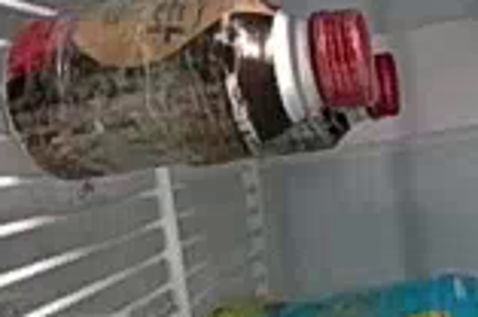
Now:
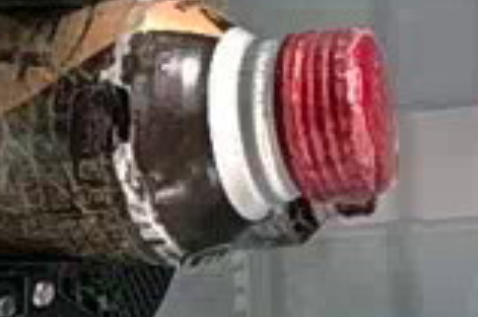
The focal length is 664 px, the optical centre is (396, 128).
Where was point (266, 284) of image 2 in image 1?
[278, 204]
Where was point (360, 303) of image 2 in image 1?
[368, 216]
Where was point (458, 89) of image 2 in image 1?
[453, 6]
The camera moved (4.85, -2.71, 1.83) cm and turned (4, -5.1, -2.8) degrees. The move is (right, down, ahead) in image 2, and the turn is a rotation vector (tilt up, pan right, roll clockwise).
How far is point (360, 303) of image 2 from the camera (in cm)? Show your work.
In image 1: (368, 216)
Lens distortion: small
Without the rotation = (368, 216) rotated by (-4, 5.1, 2.8) degrees = (422, 264)
Shift in x = 422 - 360 = 62 px
Pixels from centre = 422 - 396 = 26 px
Depth = (focal length × move right - pixels from centre × move ahead) / shift = (664 × 4.85 - 26 × 1.83) / 62 = (3220.4 - 47.58) / 62 = 3172.82 / 62 = 51.2 cm
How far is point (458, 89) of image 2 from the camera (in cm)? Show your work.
In image 1: (453, 6)
Lens distortion: small
Without the rotation = (453, 6) rotated by (-4, 5.1, 2.8) degrees = (517, 57)
Shift in x = 517 - 458 = 59 px
Pixels from centre = 517 - 396 = 121 px
Depth = (focal length × move right - pixels from centre × move ahead) / shift = (664 × 4.85 - 121 × 1.83) / 59 = (3220.4 - 221.43) / 59 = 2998.97 / 59 = 50.8 cm
